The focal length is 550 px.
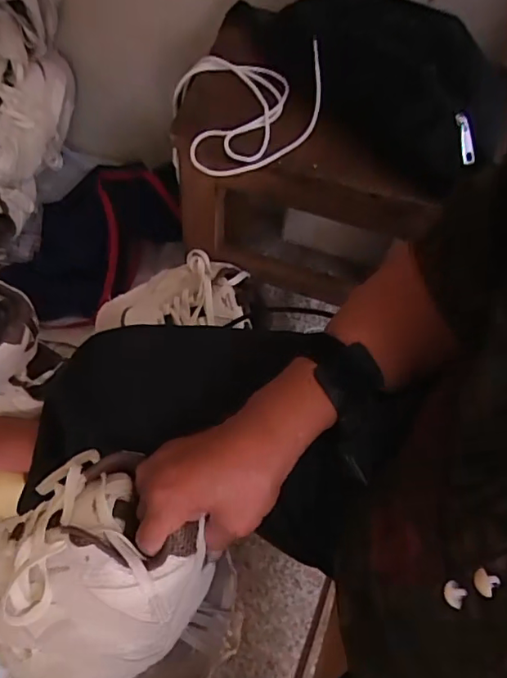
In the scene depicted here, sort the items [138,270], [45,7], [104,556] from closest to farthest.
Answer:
1. [104,556]
2. [45,7]
3. [138,270]

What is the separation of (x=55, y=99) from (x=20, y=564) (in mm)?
745

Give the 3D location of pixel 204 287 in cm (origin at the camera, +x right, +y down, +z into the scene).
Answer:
(-6.0, -6.1, 67.4)

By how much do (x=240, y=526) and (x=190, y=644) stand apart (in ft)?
0.539

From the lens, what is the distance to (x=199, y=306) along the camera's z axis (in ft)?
2.201

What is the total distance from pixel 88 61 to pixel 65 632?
3.023ft

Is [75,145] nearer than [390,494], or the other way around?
[390,494]

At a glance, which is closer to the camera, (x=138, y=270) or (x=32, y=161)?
(x=32, y=161)

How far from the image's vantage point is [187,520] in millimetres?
328

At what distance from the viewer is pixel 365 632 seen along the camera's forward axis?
0.319 meters

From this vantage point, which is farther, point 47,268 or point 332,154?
point 47,268

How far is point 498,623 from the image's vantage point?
205 mm

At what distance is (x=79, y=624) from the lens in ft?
1.063

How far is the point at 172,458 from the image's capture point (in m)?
0.348

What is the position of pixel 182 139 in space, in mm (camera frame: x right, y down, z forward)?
(-76, -207, 594)

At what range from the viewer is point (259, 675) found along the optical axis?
686mm

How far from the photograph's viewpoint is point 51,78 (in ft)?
2.804

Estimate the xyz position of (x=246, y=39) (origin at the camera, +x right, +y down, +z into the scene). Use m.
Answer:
(-0.009, -0.313, 0.611)

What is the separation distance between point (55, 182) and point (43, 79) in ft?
0.743

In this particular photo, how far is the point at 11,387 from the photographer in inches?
29.39

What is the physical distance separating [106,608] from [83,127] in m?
1.011

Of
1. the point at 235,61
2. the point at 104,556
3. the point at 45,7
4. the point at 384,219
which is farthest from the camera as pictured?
the point at 45,7

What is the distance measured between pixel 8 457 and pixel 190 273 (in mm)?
358
